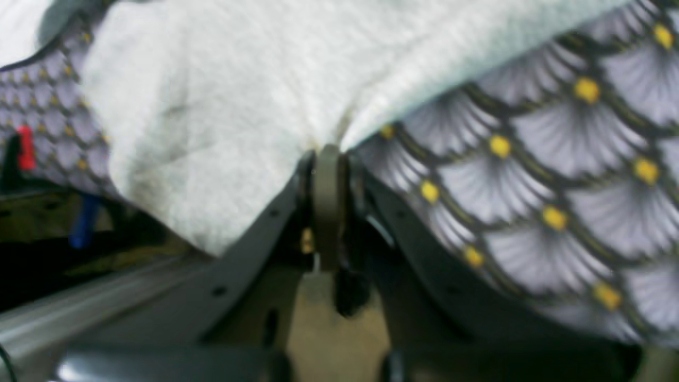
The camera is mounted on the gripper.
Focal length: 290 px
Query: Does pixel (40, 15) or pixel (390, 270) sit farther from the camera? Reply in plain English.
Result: Pixel (40, 15), I'd say.
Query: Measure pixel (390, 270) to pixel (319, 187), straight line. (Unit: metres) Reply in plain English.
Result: Somewhere around 0.035 m.
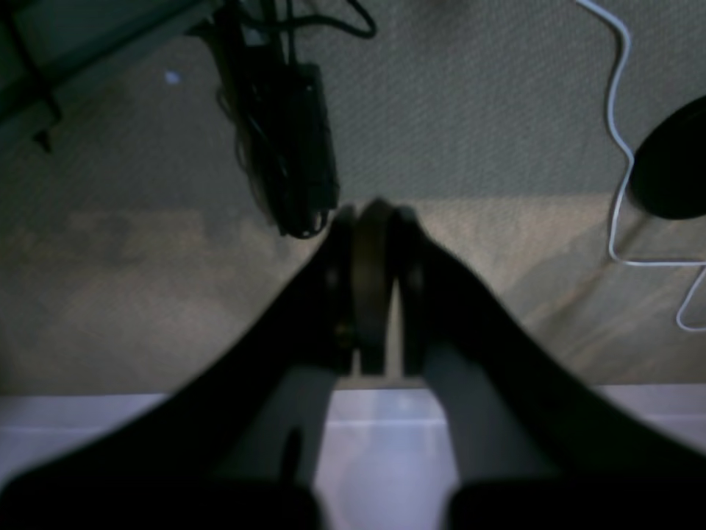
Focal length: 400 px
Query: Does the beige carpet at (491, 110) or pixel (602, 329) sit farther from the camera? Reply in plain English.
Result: Pixel (602, 329), I'd say.
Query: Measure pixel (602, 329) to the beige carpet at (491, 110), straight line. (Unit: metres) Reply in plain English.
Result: Somewhere around 0.613 m.
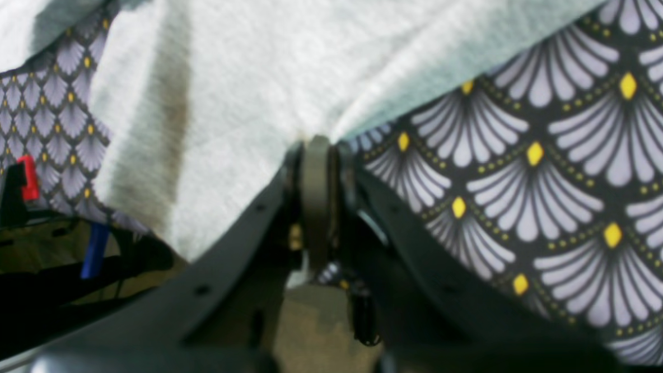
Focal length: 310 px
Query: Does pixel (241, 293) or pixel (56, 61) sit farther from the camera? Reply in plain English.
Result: Pixel (56, 61), I'd say.
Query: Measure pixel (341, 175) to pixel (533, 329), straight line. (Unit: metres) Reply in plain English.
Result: Somewhere around 0.061 m.
